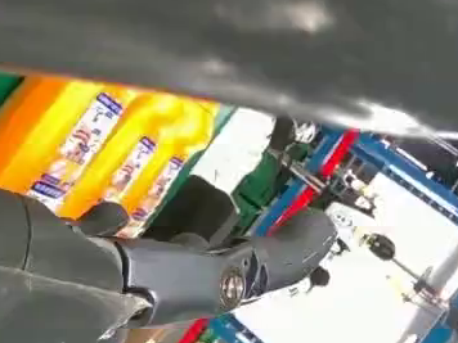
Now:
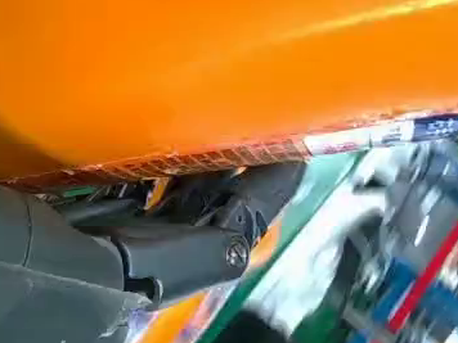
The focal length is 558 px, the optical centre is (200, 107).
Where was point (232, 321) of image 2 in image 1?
[180, 188]
